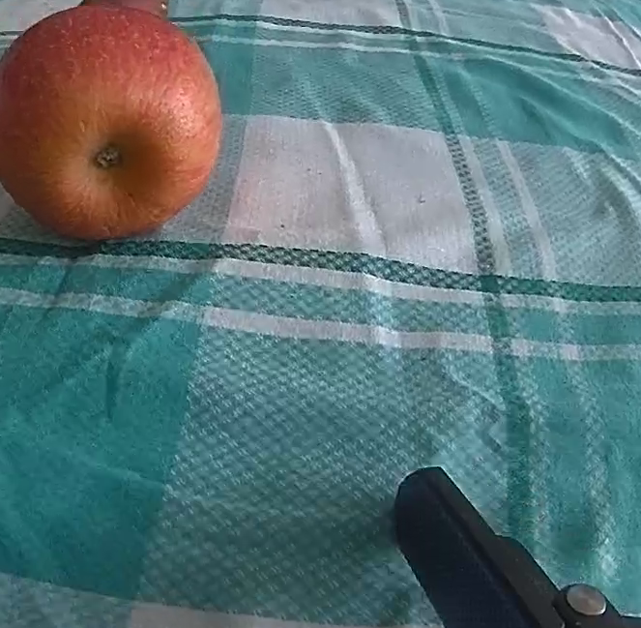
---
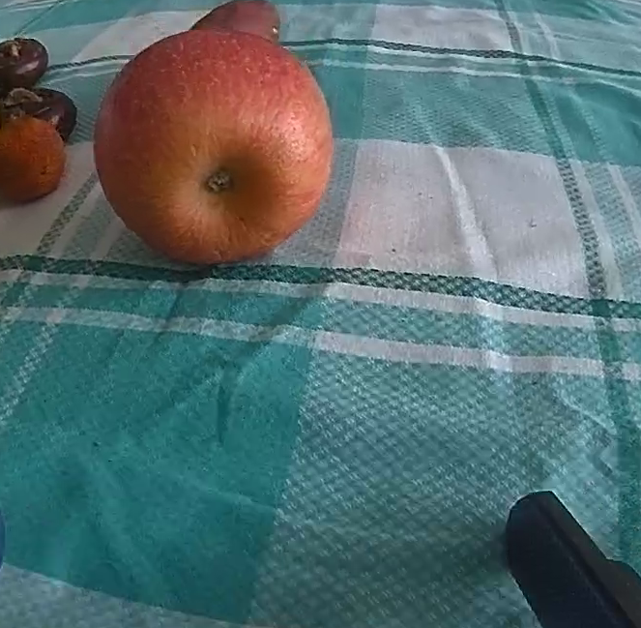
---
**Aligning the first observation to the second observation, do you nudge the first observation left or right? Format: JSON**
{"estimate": "right"}

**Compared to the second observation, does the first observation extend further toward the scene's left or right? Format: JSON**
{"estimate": "right"}

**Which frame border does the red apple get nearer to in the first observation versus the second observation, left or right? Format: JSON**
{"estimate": "left"}

